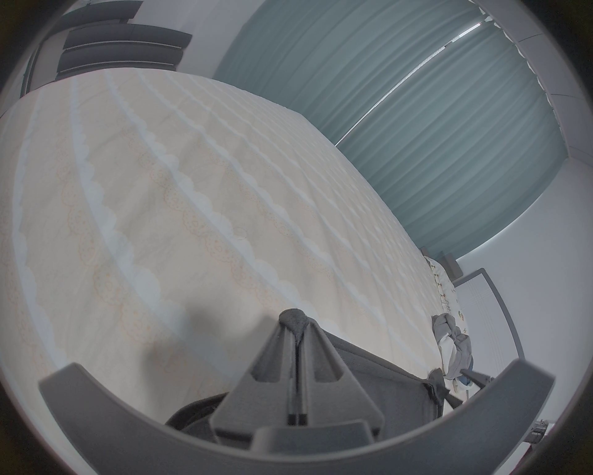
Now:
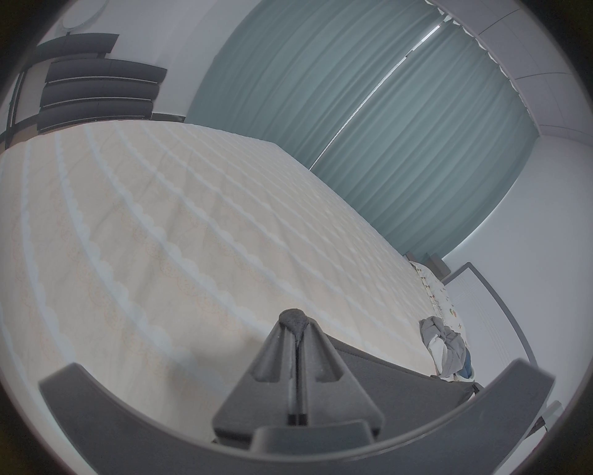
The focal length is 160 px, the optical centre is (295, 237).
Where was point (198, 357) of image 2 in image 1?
[195, 318]
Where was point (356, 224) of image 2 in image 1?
[379, 206]
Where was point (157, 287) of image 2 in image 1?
[155, 219]
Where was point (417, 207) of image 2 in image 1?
[440, 202]
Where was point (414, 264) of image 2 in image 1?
[429, 260]
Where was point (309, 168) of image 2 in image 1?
[335, 144]
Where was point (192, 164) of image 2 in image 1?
[217, 110]
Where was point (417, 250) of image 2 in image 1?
[433, 246]
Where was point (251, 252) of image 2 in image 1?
[277, 202]
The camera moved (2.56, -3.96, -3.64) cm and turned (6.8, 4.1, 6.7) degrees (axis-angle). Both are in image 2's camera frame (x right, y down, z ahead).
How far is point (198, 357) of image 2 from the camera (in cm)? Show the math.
In image 1: (195, 318)
Lens distortion: too large to triangulate
Estimated depth ≈ 10.9 cm
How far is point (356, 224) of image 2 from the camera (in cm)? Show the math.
In image 1: (379, 206)
Lens distortion: too large to triangulate
Estimated depth ≈ 79.1 cm
